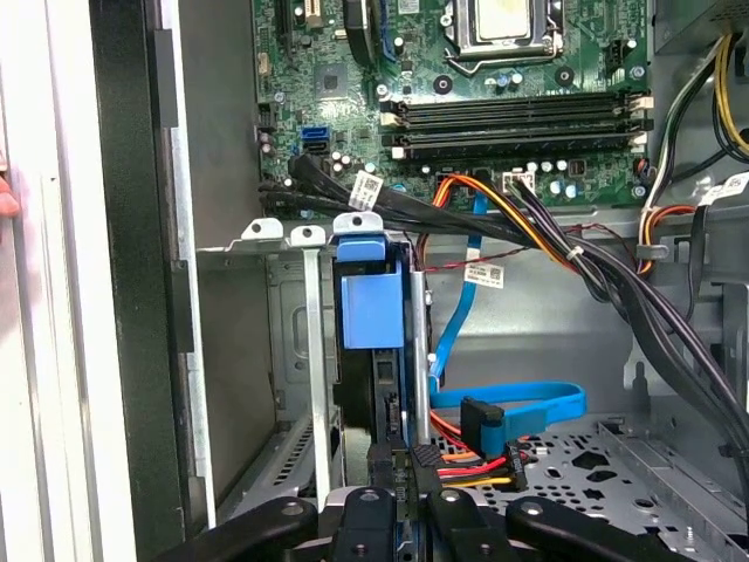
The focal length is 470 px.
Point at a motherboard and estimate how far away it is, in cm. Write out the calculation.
Pixel: (412, 93)
Edges: (259, 103), (652, 103)
Size in the image = 652 − 259 = 393 px
Actual size ≈ 23.9 cm
Depth = focal length × actual size / size in the image = 470 × 23.9 / 393 = 28.6 cm
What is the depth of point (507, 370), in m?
0.32
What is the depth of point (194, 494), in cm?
16.4
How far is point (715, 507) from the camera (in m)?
0.21
